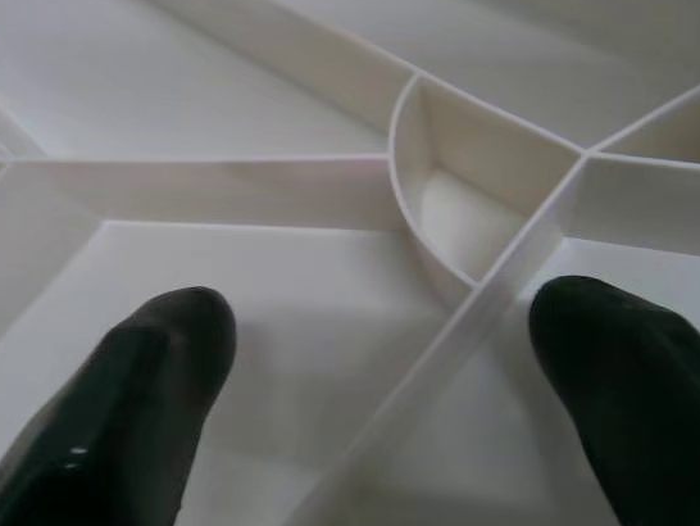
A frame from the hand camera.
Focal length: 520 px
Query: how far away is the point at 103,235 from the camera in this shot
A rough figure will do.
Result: 15 centimetres
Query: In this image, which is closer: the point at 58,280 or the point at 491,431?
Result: The point at 491,431
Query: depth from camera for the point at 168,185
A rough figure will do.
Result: 14 centimetres
